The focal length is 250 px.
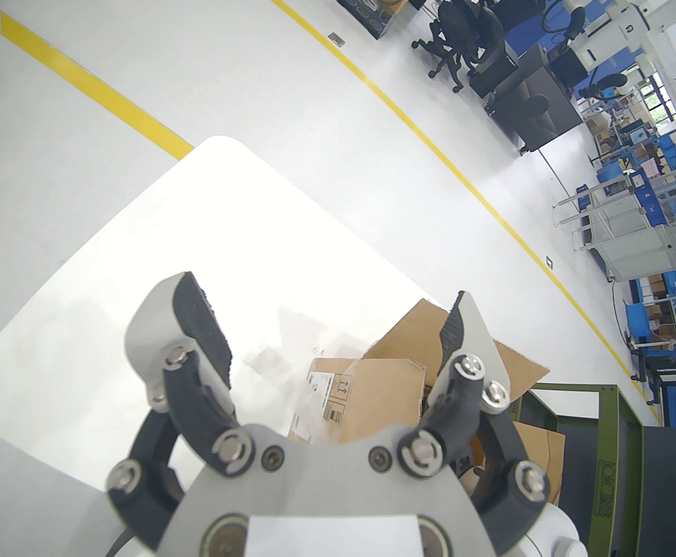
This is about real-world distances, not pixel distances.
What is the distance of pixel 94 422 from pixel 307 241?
0.442 m

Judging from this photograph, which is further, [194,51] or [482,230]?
[482,230]

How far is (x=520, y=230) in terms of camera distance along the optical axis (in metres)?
2.410

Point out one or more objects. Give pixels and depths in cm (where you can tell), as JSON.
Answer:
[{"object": "box", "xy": [369, 390]}, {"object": "yellow floor lines", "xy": [426, 138], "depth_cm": 200.0}, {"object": "bench", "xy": [210, 253], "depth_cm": 43.8}]

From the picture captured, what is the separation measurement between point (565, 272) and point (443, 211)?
2.062 metres

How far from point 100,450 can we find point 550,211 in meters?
4.109

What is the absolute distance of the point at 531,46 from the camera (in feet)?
8.851

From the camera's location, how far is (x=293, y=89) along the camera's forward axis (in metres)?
1.454

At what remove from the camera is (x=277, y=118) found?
4.430ft

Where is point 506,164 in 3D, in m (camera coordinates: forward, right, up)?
(2.628, 1.914, 1.263)

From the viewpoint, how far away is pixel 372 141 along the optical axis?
5.509 ft

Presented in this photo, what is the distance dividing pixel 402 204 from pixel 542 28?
2.844 m

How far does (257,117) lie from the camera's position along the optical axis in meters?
1.295

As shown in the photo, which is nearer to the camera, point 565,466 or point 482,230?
point 565,466

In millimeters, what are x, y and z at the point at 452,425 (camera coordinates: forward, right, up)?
(68, 34, -40)

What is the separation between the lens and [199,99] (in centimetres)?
115.9

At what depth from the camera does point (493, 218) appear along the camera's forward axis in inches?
86.72

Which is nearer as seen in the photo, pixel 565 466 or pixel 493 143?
pixel 565 466
